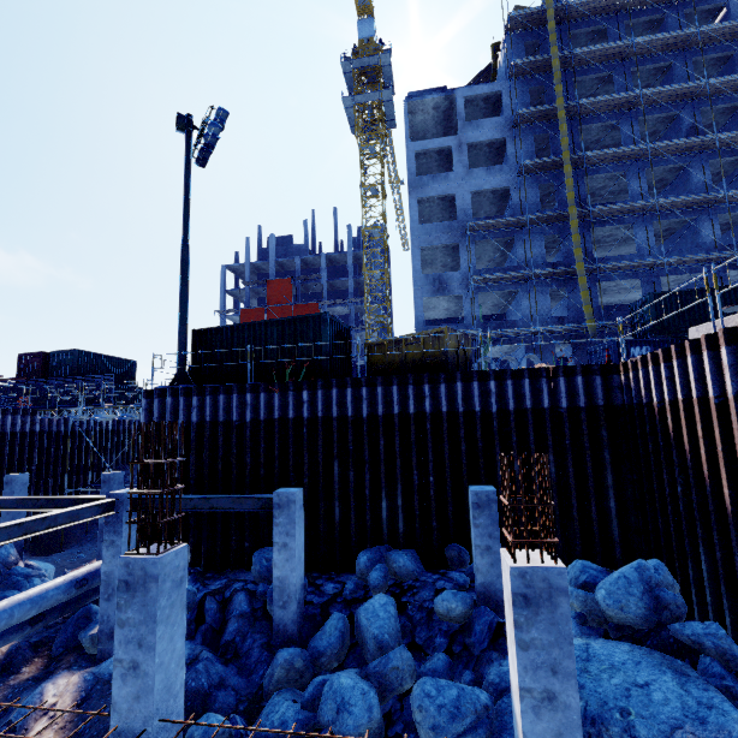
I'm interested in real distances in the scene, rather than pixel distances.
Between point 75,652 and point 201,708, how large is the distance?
563 cm

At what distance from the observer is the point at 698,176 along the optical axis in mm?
24954

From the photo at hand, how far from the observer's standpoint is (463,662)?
803cm

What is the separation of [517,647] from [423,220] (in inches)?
1349

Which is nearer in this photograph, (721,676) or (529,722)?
(529,722)

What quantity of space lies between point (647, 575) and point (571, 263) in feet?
80.4

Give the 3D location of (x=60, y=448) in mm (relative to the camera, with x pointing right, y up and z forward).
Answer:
(-18553, -4832, 23159)

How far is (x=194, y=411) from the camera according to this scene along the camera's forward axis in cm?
1336

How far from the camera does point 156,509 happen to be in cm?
1077

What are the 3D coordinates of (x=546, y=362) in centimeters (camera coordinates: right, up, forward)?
(1231, 44, 2665)

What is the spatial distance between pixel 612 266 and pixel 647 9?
20723mm

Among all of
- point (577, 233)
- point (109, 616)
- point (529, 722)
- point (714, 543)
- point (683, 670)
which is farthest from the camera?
point (577, 233)

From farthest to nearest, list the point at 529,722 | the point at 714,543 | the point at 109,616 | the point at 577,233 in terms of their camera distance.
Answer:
the point at 577,233
the point at 109,616
the point at 714,543
the point at 529,722

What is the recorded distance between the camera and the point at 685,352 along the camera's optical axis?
8466mm

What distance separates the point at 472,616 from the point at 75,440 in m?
25.9

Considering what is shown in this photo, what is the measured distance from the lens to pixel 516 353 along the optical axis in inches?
1253

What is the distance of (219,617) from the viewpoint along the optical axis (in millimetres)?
10549

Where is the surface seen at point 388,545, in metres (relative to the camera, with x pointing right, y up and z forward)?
(0.61, -5.39, 11.68)

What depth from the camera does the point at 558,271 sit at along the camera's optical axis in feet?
84.2

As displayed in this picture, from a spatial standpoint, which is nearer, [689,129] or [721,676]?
[721,676]

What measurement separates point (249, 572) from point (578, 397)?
11469 millimetres

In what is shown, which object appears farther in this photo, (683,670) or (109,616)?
(109,616)

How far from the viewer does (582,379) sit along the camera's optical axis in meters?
11.4
